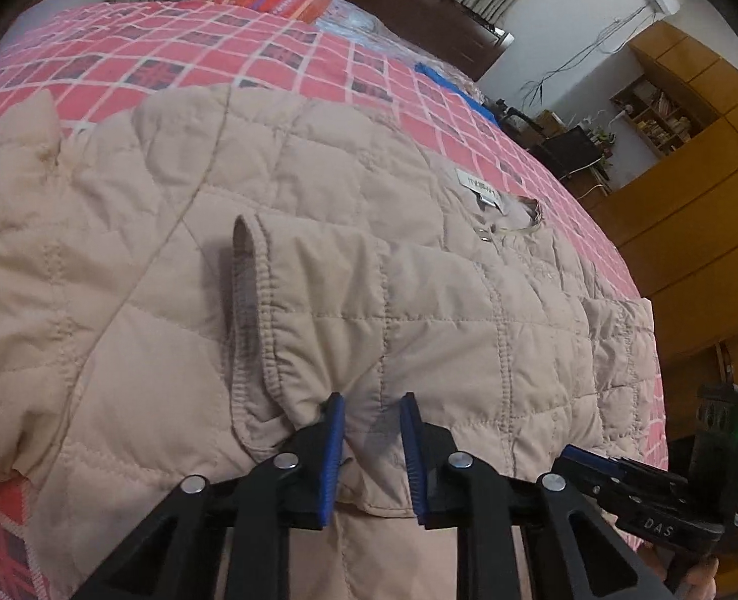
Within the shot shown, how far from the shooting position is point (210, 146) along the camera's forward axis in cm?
13.5

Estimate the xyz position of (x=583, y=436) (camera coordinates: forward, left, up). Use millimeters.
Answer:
(182, -168, -103)

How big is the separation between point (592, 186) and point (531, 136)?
668mm

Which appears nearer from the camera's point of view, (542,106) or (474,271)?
(474,271)

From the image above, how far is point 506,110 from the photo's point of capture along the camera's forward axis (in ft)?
6.406

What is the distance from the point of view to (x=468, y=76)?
1.884 meters

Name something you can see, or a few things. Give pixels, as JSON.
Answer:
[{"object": "pink checked bedspread", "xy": [179, 45]}]

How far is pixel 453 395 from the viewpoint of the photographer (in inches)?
4.87

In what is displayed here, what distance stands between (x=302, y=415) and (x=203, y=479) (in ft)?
0.137

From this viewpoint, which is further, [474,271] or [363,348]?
[474,271]

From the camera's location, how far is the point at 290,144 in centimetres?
16.2

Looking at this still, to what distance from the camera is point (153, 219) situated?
0.347ft

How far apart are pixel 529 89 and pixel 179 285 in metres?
3.003

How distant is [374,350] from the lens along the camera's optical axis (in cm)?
11.8

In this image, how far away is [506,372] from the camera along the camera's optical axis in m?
0.139

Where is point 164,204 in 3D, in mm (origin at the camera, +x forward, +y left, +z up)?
(111, 90, 44)

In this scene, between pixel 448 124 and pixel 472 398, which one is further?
pixel 448 124

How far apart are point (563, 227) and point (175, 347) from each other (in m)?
0.434
